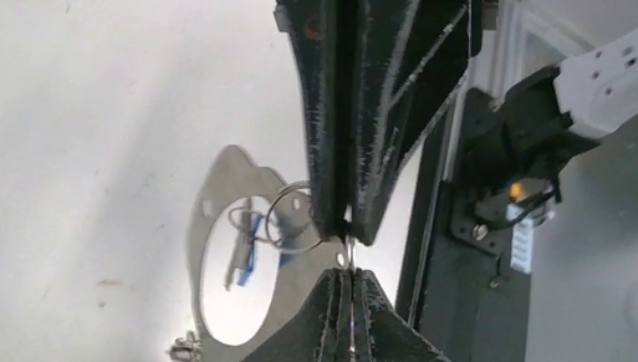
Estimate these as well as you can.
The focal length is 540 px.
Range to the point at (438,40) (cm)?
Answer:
Approximately 16.1cm
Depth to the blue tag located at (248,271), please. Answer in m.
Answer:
Approximately 0.428m
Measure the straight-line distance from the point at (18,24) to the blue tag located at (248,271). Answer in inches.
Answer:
Approximately 10.2in
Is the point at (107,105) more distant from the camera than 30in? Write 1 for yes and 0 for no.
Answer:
0
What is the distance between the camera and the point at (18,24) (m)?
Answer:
Approximately 0.438m
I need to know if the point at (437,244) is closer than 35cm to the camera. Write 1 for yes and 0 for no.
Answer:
0
